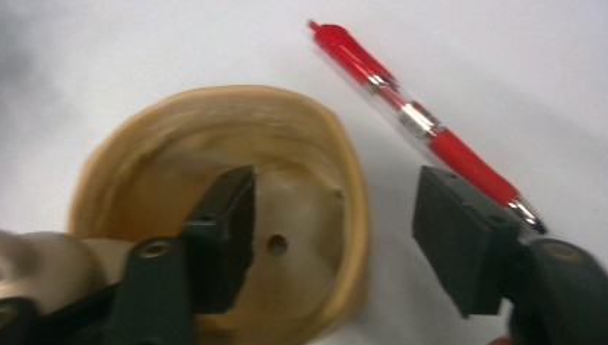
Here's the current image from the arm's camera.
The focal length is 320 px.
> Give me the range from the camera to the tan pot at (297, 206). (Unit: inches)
5.5 in
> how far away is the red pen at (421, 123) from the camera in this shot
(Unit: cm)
14.4 cm
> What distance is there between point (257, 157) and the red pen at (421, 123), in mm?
76 mm
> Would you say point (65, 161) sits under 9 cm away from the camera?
no
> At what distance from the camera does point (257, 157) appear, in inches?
4.7 in
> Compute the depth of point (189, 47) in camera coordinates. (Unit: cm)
20.2 cm
